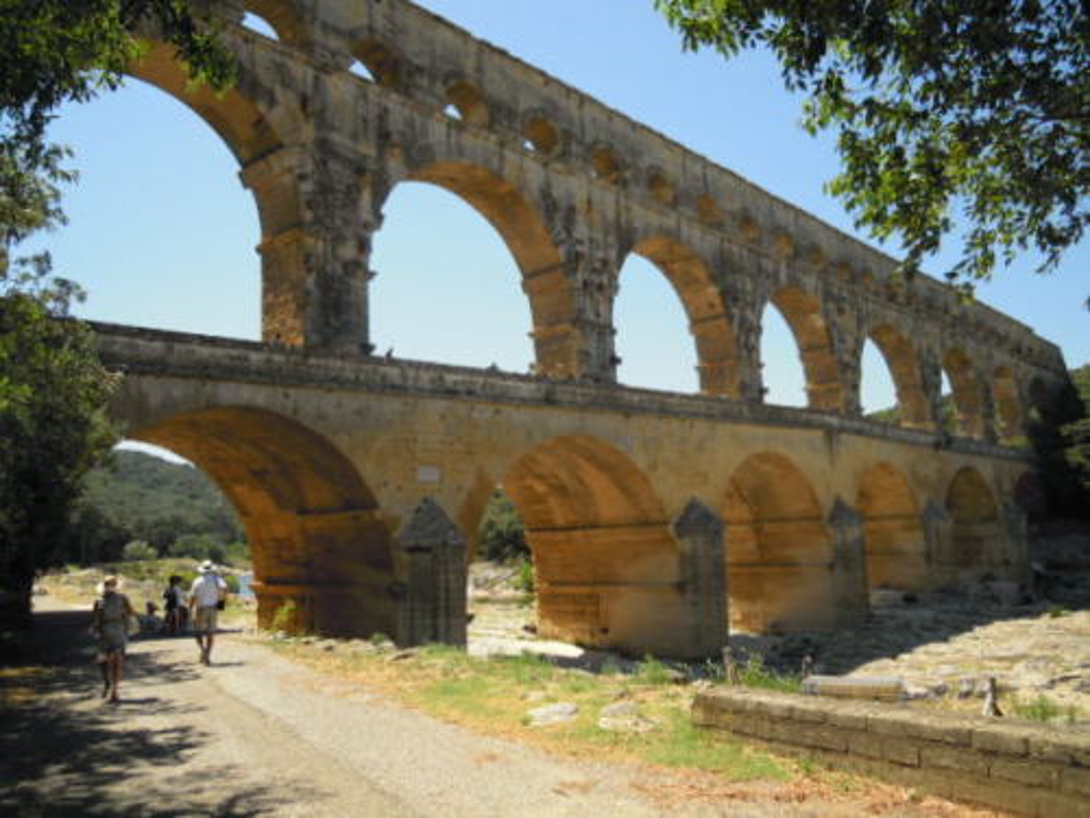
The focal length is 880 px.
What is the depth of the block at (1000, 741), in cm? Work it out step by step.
Edges: (972, 734), (1029, 749)
Actual size ~ 38.2 cm
Size in pixels = sqrt((1029 - 972)**2 + (749 - 734)**2) = 59 px
Depth = focal length * actual size / size in pixels = 880 * 38.2 / 59 = 569.8 cm
